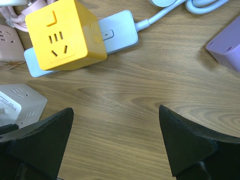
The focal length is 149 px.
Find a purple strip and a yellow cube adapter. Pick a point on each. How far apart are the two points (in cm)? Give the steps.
Purple strip: at (227, 48), depth ≈ 15.2 cm
Yellow cube adapter: at (63, 36), depth ≈ 14.3 cm
Gap in the image plane ≈ 16.6 cm
Depth gap = 15.2 - 14.3 = 0.9 cm
Total distance = √(gap in the image plane² + depth gap²) = √(16.6² + 0.9²) = 16.6 cm
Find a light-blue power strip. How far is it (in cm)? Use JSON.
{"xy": [118, 33], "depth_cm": 18.8}
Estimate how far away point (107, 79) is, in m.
0.232
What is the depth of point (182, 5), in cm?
19.5
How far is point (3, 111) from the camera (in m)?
0.208
